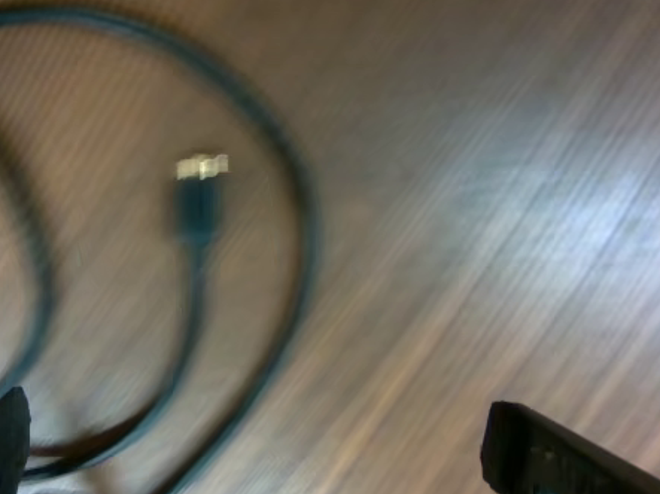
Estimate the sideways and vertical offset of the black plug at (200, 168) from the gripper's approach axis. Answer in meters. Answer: Shift 0.022 meters left and 0.028 meters up.
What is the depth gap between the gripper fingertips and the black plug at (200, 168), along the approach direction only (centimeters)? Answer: Around 8.7 centimeters forward.
